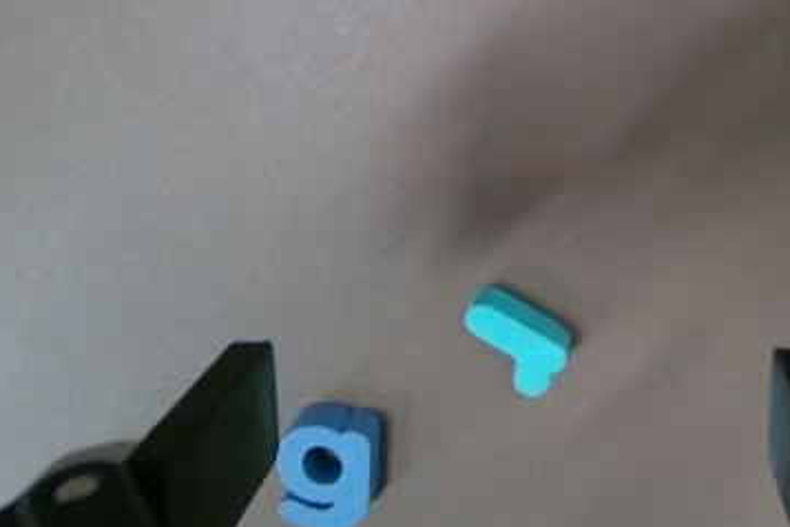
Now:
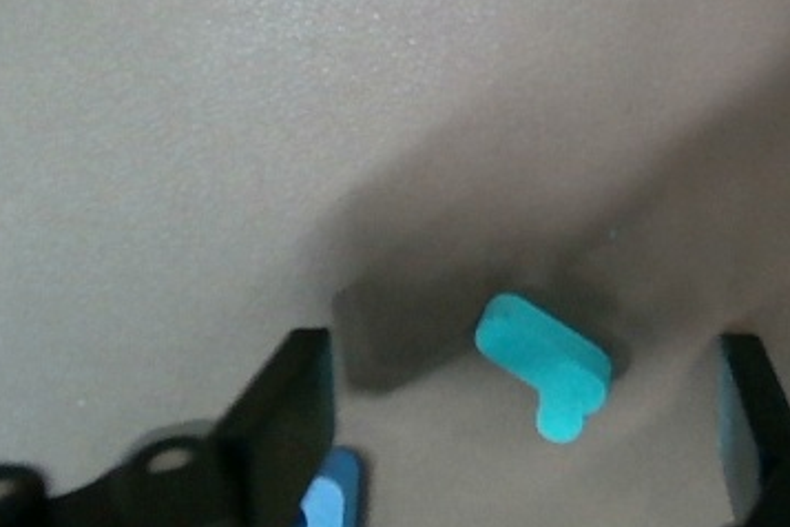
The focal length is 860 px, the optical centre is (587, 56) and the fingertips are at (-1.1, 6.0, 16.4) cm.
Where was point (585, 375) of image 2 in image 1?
[550, 345]
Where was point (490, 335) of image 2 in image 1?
[476, 319]
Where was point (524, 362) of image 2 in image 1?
[503, 338]
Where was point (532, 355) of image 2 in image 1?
[509, 332]
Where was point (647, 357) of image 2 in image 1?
[599, 328]
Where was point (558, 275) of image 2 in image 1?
[528, 268]
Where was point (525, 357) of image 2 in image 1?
[504, 334]
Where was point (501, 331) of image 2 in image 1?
[484, 315]
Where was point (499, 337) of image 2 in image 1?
[483, 320]
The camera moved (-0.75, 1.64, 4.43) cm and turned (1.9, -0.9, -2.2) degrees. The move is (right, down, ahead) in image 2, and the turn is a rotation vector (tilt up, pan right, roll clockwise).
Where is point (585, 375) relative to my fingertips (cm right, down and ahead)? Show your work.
Same point in image 1: (550, 345)
Lens distortion: small
Without the rotation = (550, 345) rotated by (-1.9, 0.9, 2.2) degrees = (551, 375)
Disparity in x = 551 − 585 = -34 px
Pixels from centre = 551 − 587 = -36 px
Depth = (focal length × move right − pixels from centre × move ahead) / disparity = (860 × (-0.75) − (-36) × 4.43) / (-34) = (-645 − (-159.48)) / (-34) = -485.52 / (-34) = 14.3 cm
Right of the camera = (x − centre x) × depth / focal length = (585 − 587) × 14.3 / 860 = 0.0 cm
Down from the camera = (y − centre y) × depth / focal length = (375 − 56) × 14.3 / 860 = 5.3 cm
From the fingertips = (right, down, depth) − fingertips = (0.0, 5.3, 14.3) − (-1.1, 6.0, 16.4) = (1.1, -0.7, -2.1) cm
Is that point where the fingertips would close? yes
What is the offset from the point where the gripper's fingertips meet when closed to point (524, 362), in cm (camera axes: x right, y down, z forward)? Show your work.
Same point in image 1: (503, 338)
Lens distortion: small
Without the rotation = (503, 338) rotated by (-1.9, 0.9, 2.2) degrees = (504, 366)
Disparity in x = 504 − 524 = -20 px
Pixels from centre = 504 − 587 = -83 px
Depth = (focal length × move right − pixels from centre × move ahead) / disparity = (860 × (-0.75) − (-83) × 4.43) / (-20) = (-645 − (-367.69)) / (-20) = -277.31 / (-20) = 13.9 cm
Right of the camera = (x − centre x) × depth / focal length = (524 − 587) × 13.9 / 860 = -1.0 cm
Down from the camera = (y − centre y) × depth / focal length = (362 − 56) × 13.9 / 860 = 4.9 cm
From the fingertips = (right, down, depth) − fingertips = (-1.0, 4.9, 13.9) − (-1.1, 6.0, 16.4) = (0.1, -1.1, -2.5) cm
Is that point where the fingertips would close? maybe
